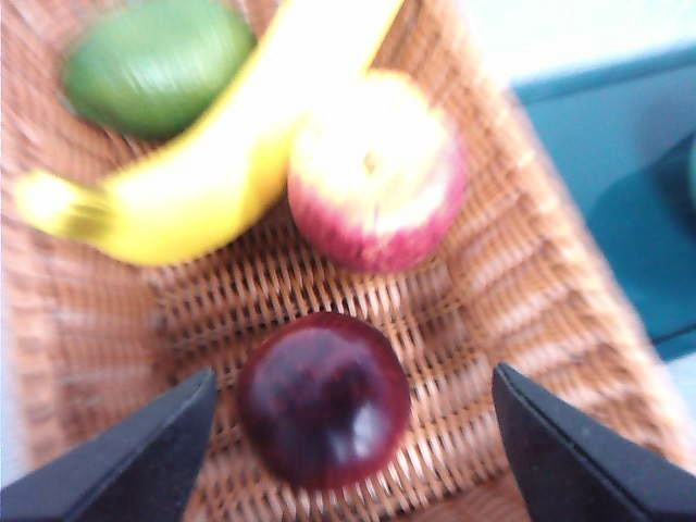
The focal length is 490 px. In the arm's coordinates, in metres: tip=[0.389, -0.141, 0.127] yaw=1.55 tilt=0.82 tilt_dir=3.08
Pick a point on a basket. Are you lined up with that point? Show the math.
Basket: at (522, 326)
Spot straight below the gripper: (355, 403)
Gap right in the picture ≈ 0.068 m
Gap up in the picture ≈ 0.036 m
Picture right, in the arm's axes = (cos(yaw), sin(yaw)) = (cos(1.55), sin(1.55)) = (0.021, 1.000)
Picture up, in the arm's axes = (-sin(yaw), cos(yaw)) = (-1.000, 0.021)
Move = gap right × picture right + gap up × picture up = 0.068 × (0.021, 1.000) + 0.036 × (-1.000, 0.021) = (-0.035, 0.069) m
Target = tip + move = (0.389, -0.141) + (-0.035, 0.069) = (0.354, -0.072) m
Length of the move = √((-0.035)² + 0.069²) = 0.077 m
Lined up (within 0.02 m)? 0.077 ≥ 0.02, so no
